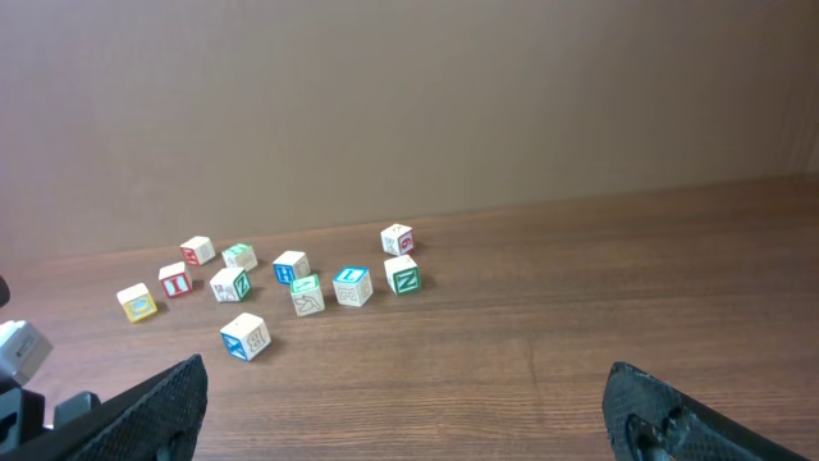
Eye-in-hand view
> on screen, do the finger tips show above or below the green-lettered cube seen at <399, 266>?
Below
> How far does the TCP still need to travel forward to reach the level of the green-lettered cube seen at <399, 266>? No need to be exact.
About 0.32 m
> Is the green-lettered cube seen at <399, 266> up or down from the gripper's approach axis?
Down
